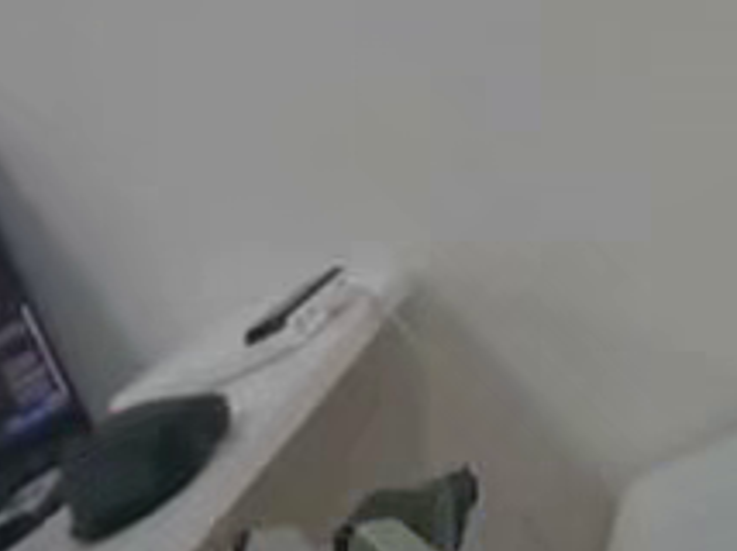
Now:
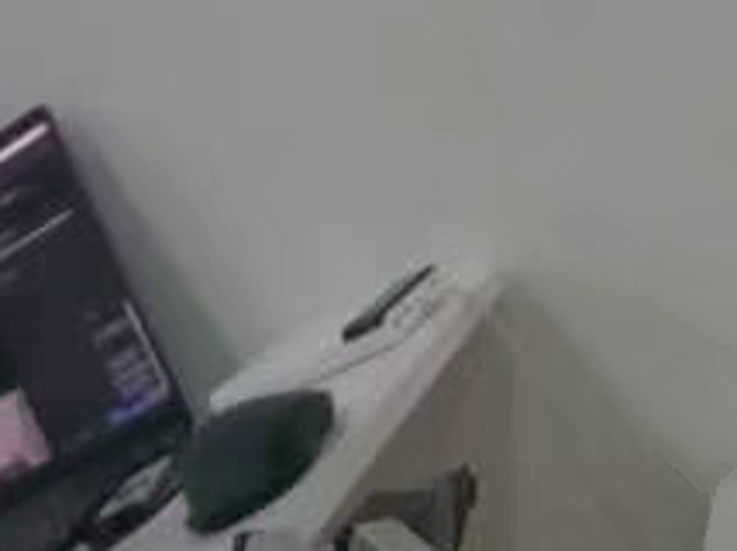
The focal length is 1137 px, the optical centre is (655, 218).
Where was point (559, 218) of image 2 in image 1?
[468, 220]
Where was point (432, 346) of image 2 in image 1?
[334, 349]
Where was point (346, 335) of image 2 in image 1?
[248, 338]
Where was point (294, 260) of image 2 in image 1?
[198, 262]
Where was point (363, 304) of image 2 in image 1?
[267, 307]
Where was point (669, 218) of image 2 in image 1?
[579, 219]
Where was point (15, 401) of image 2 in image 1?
out of view
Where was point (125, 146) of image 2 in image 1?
[21, 146]
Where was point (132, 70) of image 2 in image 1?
[28, 68]
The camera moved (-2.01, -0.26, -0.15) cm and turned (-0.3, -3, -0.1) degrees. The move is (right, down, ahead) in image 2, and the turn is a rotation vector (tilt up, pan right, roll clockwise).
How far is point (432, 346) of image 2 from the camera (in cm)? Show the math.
Same point in image 1: (334, 349)
Lens distortion: small
With the camera's turn undone = (334, 349) rotated by (0.3, 3, 0.1) degrees = (397, 341)
Parallax in x = 397 - 432 = -35 px
Pixels from centre = 397 - 655 = -258 px
Depth = (focal length * move right - pixels from centre * move ahead) / parallax = (1137 * (-2.01) - (-258) * (-0.15)) / (-35) = (-2285.37 - 38.7) / (-35) = -2324.07 / (-35) = 66.4 cm
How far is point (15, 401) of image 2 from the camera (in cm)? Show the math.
Same point in image 1: out of view, so can't triangulate
Depth ≈ 82.7 cm
